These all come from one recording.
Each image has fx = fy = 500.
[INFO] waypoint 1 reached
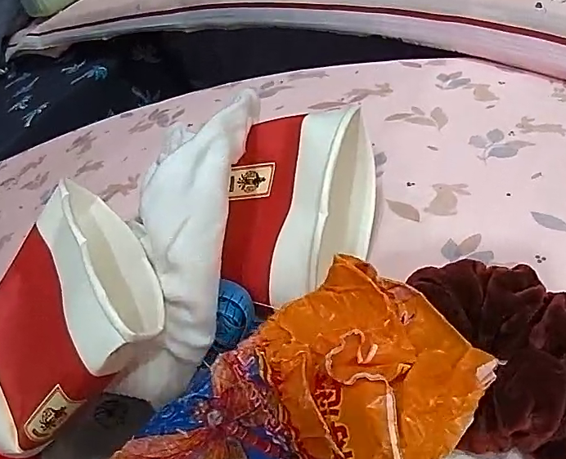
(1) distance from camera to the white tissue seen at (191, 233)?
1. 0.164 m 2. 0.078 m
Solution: 1
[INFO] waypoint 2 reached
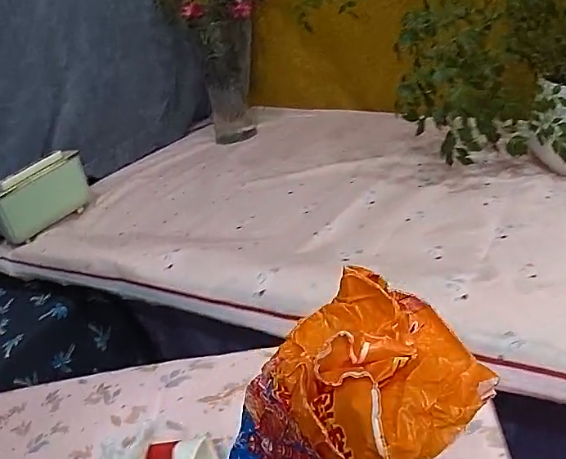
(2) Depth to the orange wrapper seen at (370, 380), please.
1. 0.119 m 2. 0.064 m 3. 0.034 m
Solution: 1
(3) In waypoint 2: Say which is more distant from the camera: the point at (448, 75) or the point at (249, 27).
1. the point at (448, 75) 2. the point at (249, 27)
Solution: 2
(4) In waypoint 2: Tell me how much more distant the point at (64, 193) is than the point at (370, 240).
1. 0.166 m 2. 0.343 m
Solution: 2
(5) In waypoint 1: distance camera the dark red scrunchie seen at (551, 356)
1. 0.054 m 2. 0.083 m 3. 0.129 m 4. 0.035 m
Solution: 3
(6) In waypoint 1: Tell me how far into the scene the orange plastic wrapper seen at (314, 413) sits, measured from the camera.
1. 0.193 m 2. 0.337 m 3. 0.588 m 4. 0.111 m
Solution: 4
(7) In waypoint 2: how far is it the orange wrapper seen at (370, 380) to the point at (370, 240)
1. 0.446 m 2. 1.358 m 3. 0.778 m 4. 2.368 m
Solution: 1
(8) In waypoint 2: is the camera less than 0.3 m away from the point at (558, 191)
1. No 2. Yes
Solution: 1
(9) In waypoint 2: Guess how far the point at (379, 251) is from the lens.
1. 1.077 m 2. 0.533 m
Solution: 2
